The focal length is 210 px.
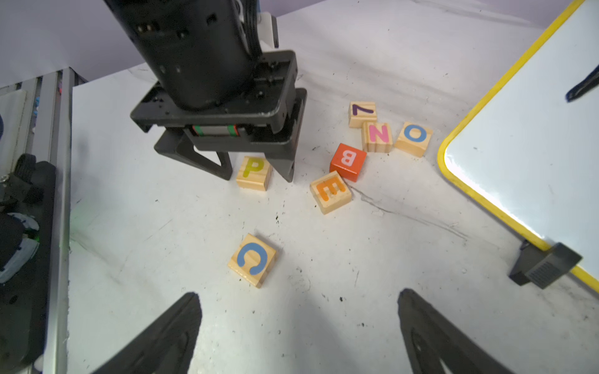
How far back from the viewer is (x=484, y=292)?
0.163 m

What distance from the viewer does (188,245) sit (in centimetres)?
19.4

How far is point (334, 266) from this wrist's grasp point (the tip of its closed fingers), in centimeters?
9.0

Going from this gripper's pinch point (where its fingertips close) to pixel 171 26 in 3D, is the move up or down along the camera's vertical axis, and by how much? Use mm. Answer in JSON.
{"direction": "up", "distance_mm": 113}

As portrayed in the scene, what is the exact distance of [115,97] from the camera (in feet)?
1.019

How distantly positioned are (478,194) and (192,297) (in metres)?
0.223

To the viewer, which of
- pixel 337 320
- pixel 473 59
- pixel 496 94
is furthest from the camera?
pixel 473 59

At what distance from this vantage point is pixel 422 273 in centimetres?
17.2

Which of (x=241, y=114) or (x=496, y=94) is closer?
(x=241, y=114)

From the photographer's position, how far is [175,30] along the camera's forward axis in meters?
0.092

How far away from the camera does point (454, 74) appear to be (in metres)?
0.298

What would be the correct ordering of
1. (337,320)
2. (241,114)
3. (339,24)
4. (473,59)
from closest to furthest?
1. (241,114)
2. (337,320)
3. (473,59)
4. (339,24)

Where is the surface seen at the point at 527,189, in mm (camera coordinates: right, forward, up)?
(181, 163, -5)

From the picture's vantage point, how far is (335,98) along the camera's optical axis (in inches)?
11.22

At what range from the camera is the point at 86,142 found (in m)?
0.266

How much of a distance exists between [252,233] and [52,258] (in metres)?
0.186

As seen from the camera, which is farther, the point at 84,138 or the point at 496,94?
the point at 84,138

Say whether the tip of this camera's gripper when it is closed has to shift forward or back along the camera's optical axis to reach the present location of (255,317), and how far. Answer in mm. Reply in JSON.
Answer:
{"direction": "forward", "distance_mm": 67}

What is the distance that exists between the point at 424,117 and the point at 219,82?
9.82 inches

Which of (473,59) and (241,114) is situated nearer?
(241,114)

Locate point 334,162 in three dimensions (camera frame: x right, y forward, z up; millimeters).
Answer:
(39, 214, 19)

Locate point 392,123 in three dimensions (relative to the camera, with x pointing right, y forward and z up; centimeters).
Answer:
(11.8, 25.6, 6.7)

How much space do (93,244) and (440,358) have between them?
0.272 meters

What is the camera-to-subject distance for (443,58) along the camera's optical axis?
1.042 feet

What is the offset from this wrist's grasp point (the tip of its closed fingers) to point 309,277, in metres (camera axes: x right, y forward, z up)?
(0.011, 0.079, -0.023)

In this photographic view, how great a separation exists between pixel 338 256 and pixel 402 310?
0.092 metres

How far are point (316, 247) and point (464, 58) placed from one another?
1.149ft
